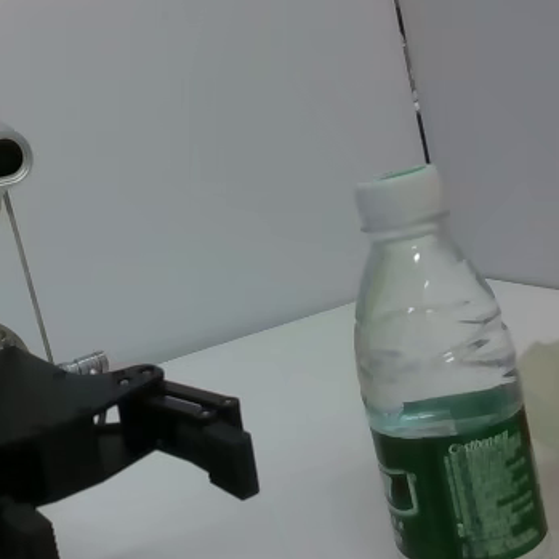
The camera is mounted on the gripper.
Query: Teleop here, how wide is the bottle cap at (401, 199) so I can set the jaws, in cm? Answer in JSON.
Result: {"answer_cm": 2.0}
